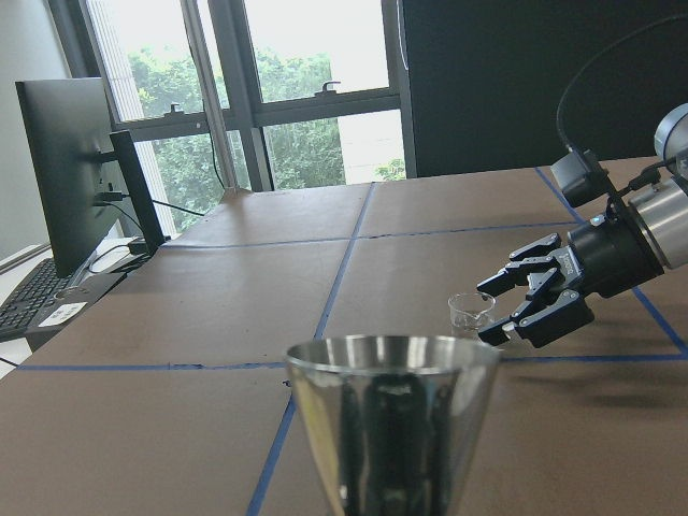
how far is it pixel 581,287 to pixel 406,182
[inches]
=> around 33.0 inches
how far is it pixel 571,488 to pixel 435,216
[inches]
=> around 26.1 inches
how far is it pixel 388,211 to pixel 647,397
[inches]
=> around 26.6 inches
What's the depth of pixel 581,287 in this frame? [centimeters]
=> around 45.0 centimeters
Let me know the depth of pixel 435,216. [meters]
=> around 0.988 meters
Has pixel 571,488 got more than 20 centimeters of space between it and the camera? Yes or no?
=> yes
